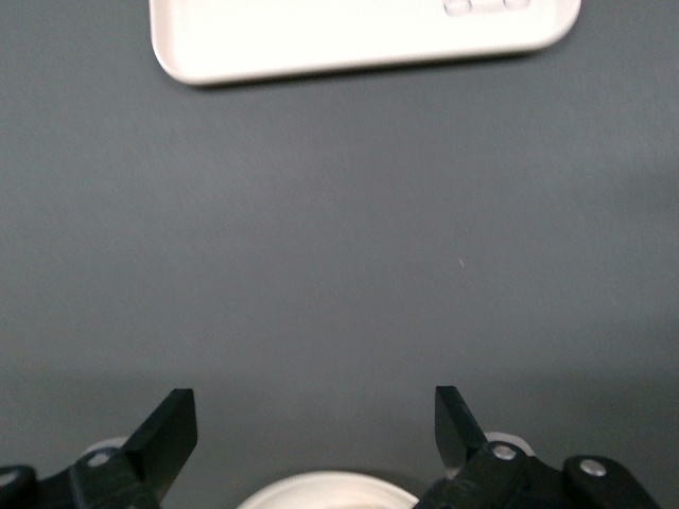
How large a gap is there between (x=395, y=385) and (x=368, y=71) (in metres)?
0.231

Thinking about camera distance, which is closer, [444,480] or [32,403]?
[444,480]

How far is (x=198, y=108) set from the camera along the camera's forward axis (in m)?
0.318

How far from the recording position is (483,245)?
292mm

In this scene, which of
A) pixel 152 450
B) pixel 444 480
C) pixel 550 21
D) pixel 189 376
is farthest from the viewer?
pixel 189 376

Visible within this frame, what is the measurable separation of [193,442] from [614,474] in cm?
13.2

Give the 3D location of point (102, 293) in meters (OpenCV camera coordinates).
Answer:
(-0.193, 0.027, 0.327)

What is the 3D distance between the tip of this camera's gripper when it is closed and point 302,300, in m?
0.149

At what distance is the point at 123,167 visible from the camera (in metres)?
0.325

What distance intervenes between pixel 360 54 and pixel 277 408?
0.882 ft

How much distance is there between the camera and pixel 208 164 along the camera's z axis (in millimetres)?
317

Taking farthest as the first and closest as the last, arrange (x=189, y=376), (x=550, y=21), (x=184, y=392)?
(x=189, y=376) → (x=550, y=21) → (x=184, y=392)

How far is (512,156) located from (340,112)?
128 millimetres

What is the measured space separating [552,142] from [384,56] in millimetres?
133

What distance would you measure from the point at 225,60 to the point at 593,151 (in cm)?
27.6

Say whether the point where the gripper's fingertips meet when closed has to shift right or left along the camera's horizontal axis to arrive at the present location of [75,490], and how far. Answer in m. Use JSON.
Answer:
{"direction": "left", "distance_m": 0.053}

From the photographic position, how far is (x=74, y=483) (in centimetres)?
9.8

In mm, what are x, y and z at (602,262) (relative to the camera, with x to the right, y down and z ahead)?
(180, 2, 283)

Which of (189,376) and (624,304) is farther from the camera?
(189,376)

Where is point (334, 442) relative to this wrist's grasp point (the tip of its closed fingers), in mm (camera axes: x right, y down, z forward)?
(4, 75, 142)

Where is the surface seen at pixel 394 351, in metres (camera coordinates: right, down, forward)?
(0.037, 0.067, 0.300)

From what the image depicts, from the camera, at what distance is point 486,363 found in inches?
11.51

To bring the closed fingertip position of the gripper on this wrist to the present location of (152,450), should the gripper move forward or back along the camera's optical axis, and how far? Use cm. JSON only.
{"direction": "back", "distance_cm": 4.6}

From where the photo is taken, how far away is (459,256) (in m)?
0.294

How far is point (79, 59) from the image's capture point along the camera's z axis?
329 millimetres

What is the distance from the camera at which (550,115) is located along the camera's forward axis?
0.940ft
